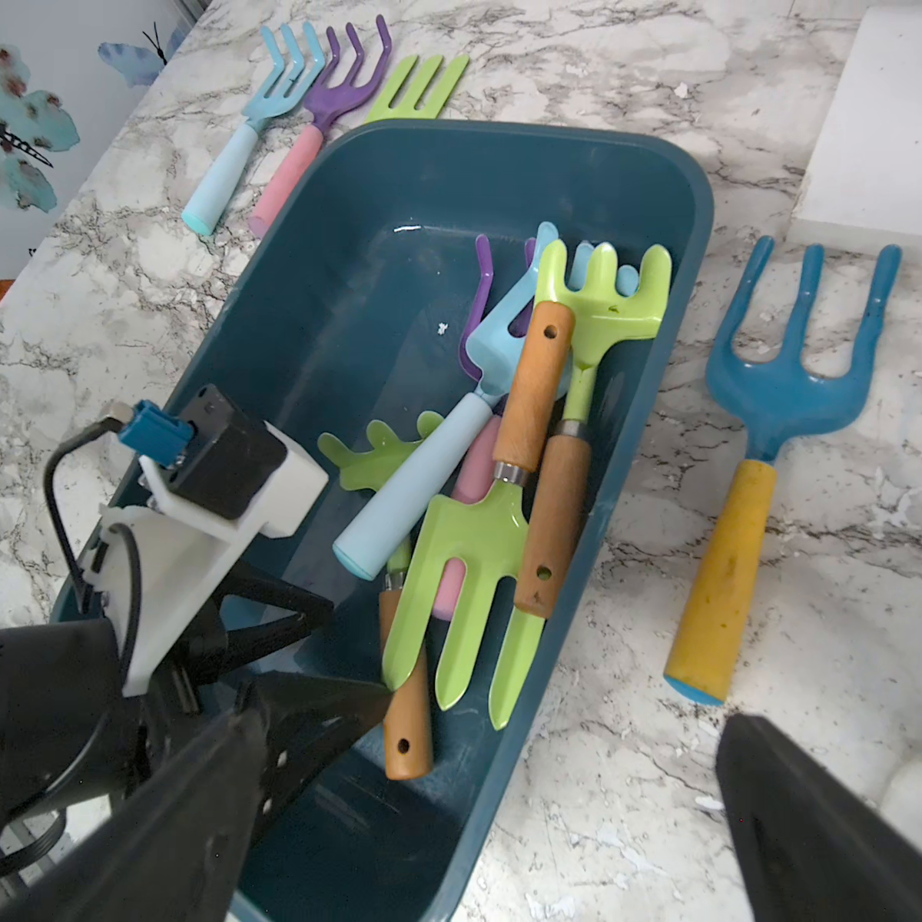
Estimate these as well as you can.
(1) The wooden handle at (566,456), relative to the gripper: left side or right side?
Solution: Right.
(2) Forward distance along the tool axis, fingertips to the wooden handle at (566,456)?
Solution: Around 154 millimetres to go.
